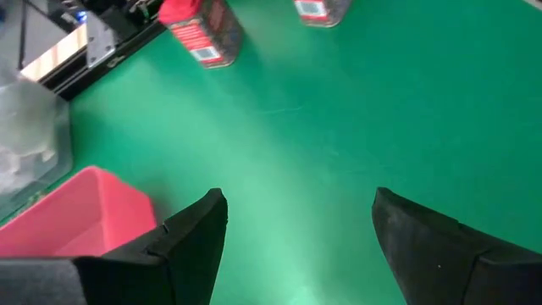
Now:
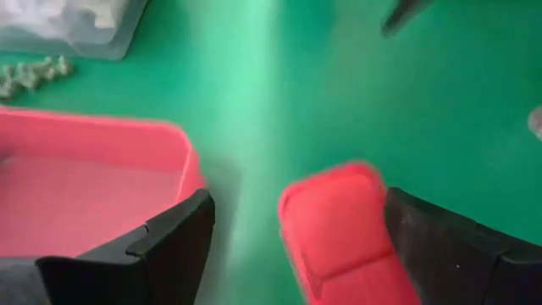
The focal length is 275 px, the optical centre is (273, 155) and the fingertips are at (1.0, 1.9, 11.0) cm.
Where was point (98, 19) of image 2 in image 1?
[43, 155]
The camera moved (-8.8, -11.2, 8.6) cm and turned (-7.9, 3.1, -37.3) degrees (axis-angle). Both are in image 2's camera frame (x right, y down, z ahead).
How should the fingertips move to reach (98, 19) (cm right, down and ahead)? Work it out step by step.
In image 1: (43, 155)
Lens distortion: small
Without the rotation = (43, 155) rotated by (7.9, -3.1, 37.3) degrees = (70, -40)
Disparity in y = -40 − 19 = -59 px
Pixels from centre = -40 − 155 = -195 px
Depth = (focal length × move down − pixels from centre × move ahead) ÷ disparity = (275 × (-11.2) − (-195) × 8.6) ÷ (-59) = (-3080 − (-1677)) ÷ (-59) = -1403 ÷ (-59) = 23.8 cm
Right of the camera ≈ -15.4 cm
Down from the camera ≈ -12.0 cm
Offset = (right, down, depth) − fingertips = (-15.4, -12.0, 23.8) − (1.0, 1.9, 11.0) = (-16.4, -13.9, 12.8) cm
Would the fingertips close on that exact spot? no
